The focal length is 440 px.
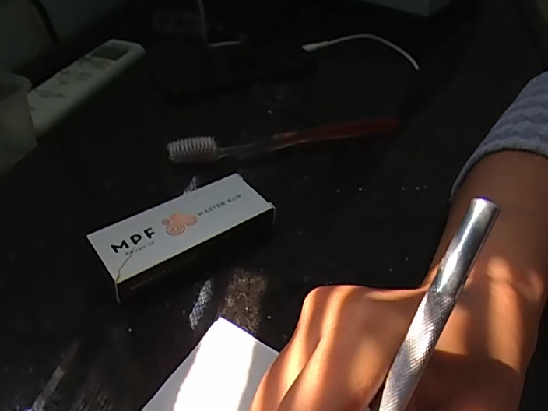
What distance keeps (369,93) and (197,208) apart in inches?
17.76

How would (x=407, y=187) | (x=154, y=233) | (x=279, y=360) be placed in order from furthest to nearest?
(x=407, y=187) → (x=154, y=233) → (x=279, y=360)

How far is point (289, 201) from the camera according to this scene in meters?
0.306

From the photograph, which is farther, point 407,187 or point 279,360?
point 407,187

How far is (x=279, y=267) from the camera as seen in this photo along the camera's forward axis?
10.36 inches

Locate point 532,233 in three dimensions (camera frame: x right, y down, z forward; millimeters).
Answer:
(115, 12, 198)

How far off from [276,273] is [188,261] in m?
0.051

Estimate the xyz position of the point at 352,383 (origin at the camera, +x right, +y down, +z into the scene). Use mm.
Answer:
(21, 48, 119)

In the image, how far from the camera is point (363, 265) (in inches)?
10.60

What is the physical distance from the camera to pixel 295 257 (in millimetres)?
269

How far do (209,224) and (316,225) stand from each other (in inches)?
2.80

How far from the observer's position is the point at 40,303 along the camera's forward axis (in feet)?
0.786

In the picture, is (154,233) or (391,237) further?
(391,237)

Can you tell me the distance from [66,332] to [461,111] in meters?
0.696

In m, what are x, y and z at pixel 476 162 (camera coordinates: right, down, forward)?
(0.118, -0.025, 0.258)

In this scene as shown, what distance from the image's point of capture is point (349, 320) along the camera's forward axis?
0.132m

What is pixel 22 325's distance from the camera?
0.749 ft

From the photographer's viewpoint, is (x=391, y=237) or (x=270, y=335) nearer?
(x=270, y=335)

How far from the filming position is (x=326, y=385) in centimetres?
11.7

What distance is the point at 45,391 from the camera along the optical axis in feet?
0.666

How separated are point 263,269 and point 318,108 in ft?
1.522

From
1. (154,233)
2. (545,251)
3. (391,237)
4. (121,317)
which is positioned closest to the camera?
(545,251)
